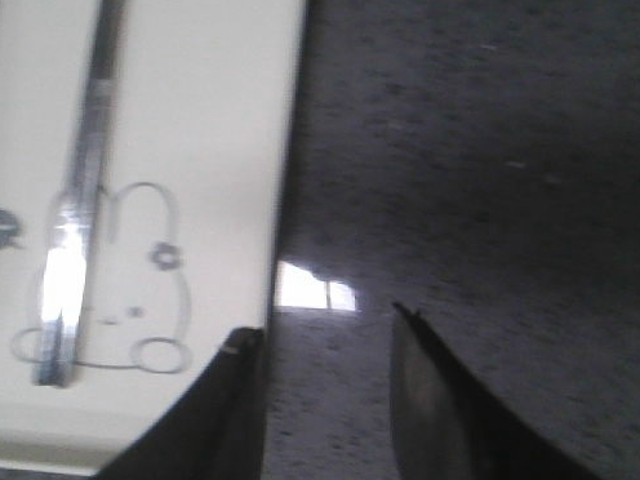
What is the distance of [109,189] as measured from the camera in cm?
23.6

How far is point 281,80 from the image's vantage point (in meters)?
0.223

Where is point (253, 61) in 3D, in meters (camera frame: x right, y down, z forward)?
(-0.024, -0.064, 0.224)

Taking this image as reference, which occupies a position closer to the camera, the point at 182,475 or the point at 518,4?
the point at 182,475

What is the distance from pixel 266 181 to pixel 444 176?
64 mm

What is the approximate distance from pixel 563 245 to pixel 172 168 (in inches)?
5.65

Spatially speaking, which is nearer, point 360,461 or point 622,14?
point 622,14

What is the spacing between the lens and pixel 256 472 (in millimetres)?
105

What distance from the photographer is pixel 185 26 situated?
0.225 metres

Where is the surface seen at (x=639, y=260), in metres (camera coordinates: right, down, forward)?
(0.112, 0.007, 0.225)

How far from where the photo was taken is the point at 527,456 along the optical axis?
7.4 centimetres

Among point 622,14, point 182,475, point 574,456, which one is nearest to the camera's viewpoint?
point 182,475

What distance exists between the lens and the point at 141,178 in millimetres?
234

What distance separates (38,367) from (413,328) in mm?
189

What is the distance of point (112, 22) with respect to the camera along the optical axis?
22.6 centimetres

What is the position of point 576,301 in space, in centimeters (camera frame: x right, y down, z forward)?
(9.1, 2.2, 23.0)

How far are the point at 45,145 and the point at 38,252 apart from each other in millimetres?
40

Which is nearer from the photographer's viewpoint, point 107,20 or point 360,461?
point 107,20

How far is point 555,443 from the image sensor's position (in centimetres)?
23.9

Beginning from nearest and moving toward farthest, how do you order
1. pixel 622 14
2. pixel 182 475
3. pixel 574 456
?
pixel 182 475 < pixel 622 14 < pixel 574 456

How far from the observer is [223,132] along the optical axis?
22.9 centimetres

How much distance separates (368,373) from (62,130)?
145mm

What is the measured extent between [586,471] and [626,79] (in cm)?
18.2
